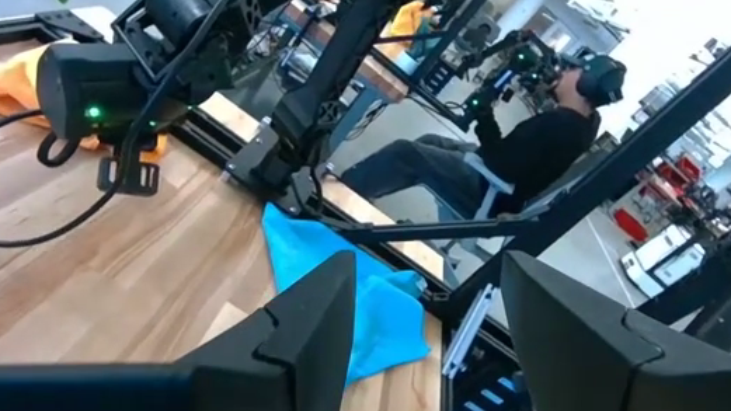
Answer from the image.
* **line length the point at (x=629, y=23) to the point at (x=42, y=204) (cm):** 447.0
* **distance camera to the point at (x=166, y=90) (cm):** 37.3
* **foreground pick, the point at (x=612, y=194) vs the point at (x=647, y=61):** point at (x=612, y=194)
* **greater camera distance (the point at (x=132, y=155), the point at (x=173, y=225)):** point at (x=173, y=225)
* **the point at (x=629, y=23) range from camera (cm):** 373.6
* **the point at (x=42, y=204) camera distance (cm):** 46.8
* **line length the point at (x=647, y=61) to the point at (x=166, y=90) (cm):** 445.4
